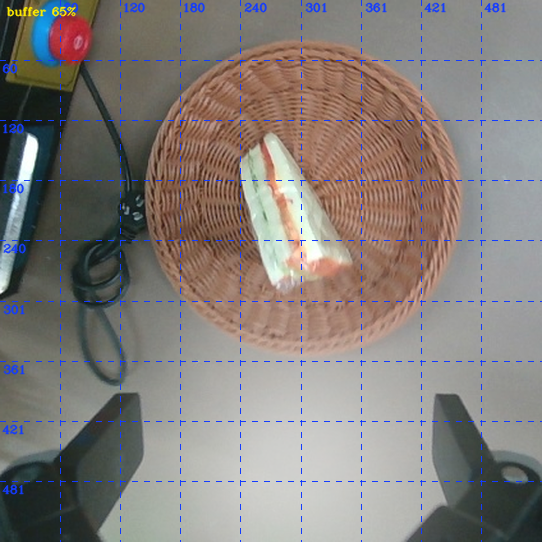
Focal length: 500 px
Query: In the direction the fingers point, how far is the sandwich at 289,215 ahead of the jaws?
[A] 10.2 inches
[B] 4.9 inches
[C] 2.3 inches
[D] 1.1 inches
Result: [A] 10.2 inches
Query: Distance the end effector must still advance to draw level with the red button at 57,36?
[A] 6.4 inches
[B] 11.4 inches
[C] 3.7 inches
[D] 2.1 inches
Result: [B] 11.4 inches
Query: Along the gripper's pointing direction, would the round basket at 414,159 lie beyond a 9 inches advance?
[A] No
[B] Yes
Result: [B] Yes
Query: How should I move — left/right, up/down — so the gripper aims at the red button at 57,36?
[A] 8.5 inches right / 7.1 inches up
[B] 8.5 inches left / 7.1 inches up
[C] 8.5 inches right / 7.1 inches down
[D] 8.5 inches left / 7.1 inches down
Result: [B] 8.5 inches left / 7.1 inches up
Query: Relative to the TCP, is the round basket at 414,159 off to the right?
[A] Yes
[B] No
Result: [A] Yes
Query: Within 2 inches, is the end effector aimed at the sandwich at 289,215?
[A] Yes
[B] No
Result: [A] Yes
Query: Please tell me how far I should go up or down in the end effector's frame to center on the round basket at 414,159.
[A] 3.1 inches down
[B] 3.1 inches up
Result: [B] 3.1 inches up
